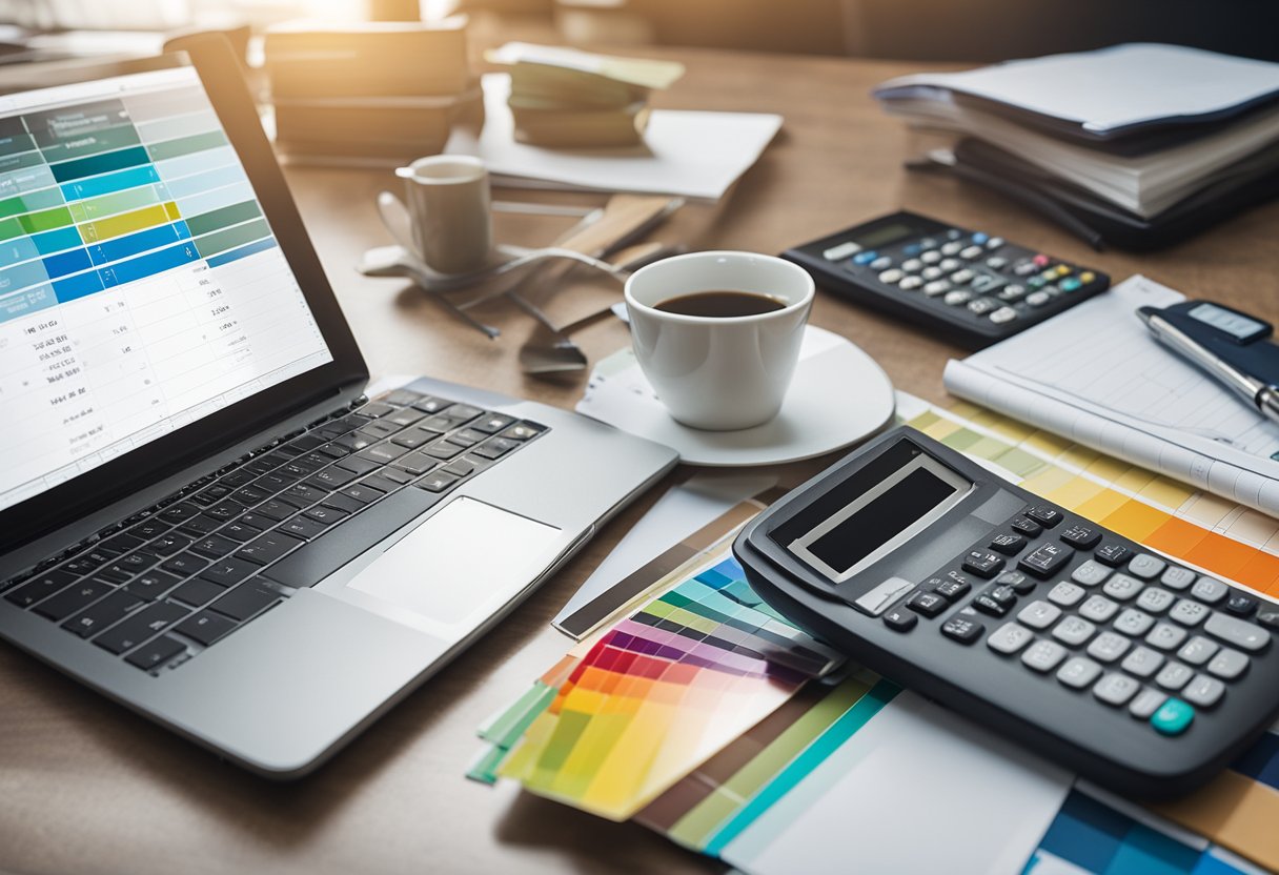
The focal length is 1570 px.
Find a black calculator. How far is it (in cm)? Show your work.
Pixel: (946, 277)
Edges: (782, 253), (1109, 287)
Size in the image = sqrt((1109 - 782)^2 + (287 - 253)^2) = 329 px
Real size: about 17.3 cm
Depth = focal length * real size / size in the image = 1570 * 17.3 / 329 = 82.6 cm
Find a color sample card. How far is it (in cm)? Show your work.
Pixel: (653, 695)
Edges: (474, 776), (785, 621)
Size in the image = sqrt((785 - 474)^2 + (776 - 621)^2) = 347 px
Real size: about 12.2 cm
Depth = focal length * real size / size in the image = 1570 * 12.2 / 347 = 55.2 cm
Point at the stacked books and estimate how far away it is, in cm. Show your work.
Pixel: (370, 88)
Edges: (272, 94), (478, 86)
Size in the image = sqrt((478 - 272)^2 + (94 - 86)^2) = 206 px
Real size: about 13.9 cm
Depth = focal length * real size / size in the image = 1570 * 13.9 / 206 = 105.9 cm
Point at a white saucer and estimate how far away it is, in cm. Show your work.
Pixel: (794, 432)
Edges: (580, 412), (894, 400)
Size in the image = sqrt((894 - 580)^2 + (412 - 400)^2) = 314 px
Real size: about 14.3 cm
Depth = focal length * real size / size in the image = 1570 * 14.3 / 314 = 71.5 cm
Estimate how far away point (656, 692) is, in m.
0.554
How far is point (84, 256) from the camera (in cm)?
64.7
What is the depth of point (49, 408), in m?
0.620
